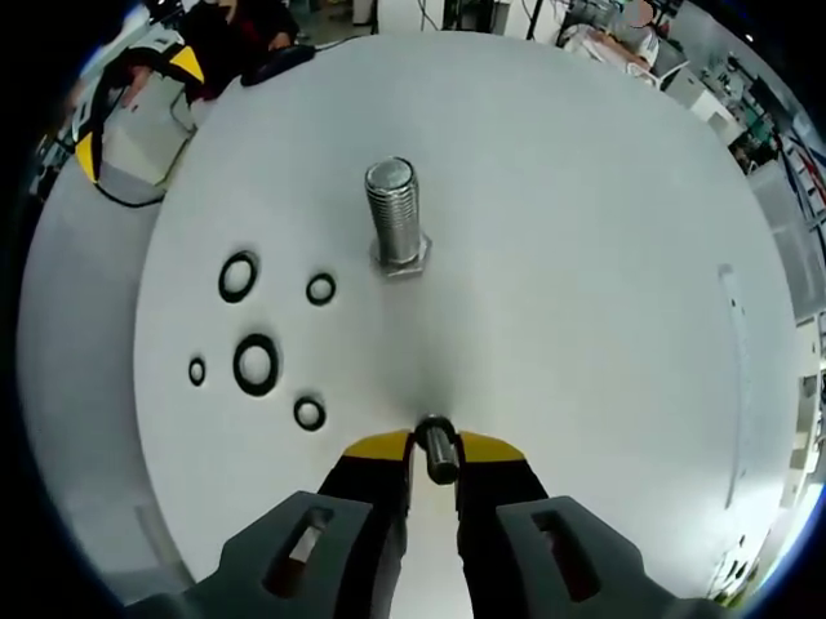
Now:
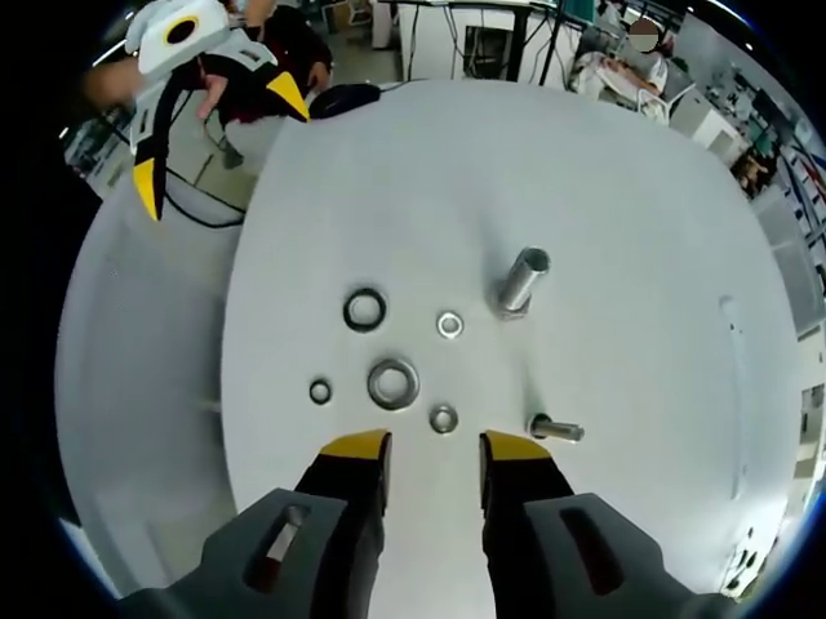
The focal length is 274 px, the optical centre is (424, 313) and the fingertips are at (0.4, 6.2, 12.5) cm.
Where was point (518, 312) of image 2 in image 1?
[409, 267]
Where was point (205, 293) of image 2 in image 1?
[126, 276]
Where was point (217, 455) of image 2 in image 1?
[138, 450]
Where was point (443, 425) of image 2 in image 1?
[309, 418]
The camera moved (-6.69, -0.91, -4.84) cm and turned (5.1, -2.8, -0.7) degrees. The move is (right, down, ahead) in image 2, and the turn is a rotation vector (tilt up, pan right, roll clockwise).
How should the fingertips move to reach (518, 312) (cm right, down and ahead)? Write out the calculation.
Match in image 1: (409, 267)
Lens distortion: small
With the camera's turn undone = (409, 267) rotated by (-5.1, 2.8, 0.7) degrees = (423, 292)
Disparity in x = 423 − 518 = -95 px
Pixels from centre = 423 − 424 = -1 px
Depth = (focal length × move right − pixels from centre × move ahead) ÷ disparity = (274 × (-6.69) − (-1) × (-4.84)) ÷ (-95) = (-1833.06 − 4.84) ÷ (-95) = -1837.9 ÷ (-95) = 19.3 cm
Right of the camera ≈ 6.9 cm
Down from the camera ≈ -0.1 cm
Offset = (right, down, depth) − fingertips = (6.9, -0.1, 19.3) − (0.4, 6.2, 12.5) = (6.5, -6.3, 6.8) cm
Between the fingers? no
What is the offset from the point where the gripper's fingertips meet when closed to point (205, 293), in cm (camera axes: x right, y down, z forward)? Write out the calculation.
Match in image 1: (126, 276)
Lens distortion: too large to triangulate
Depth ≈ 20.4 cm
Right of the camera ≈ -21.3 cm
Down from the camera ≈ -2.0 cm
Offset = (right, down, depth) − fingertips = (-21.3, -2.0, 20.4) − (0.4, 6.2, 12.5) = (-21.7, -8.2, 7.9) cm
Between the fingers? no
